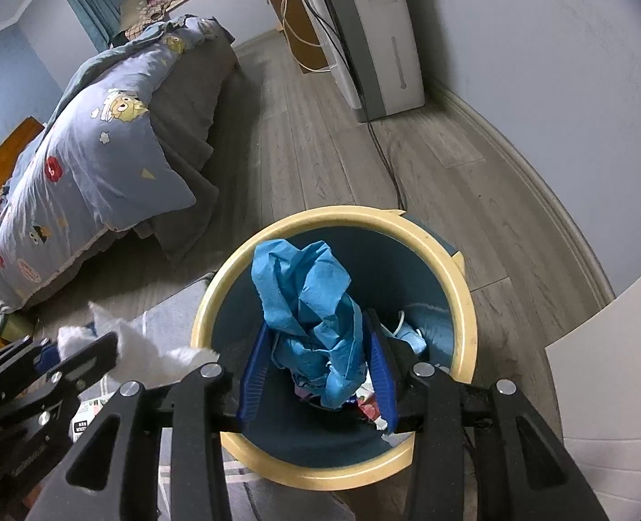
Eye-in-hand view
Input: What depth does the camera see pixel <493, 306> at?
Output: 412 millimeters
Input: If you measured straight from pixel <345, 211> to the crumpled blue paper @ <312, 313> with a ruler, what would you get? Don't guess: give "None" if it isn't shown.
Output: 184 millimeters
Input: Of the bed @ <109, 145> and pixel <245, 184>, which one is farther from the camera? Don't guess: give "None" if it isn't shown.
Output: pixel <245, 184>
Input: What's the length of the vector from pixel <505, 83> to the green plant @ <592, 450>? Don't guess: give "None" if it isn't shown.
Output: None
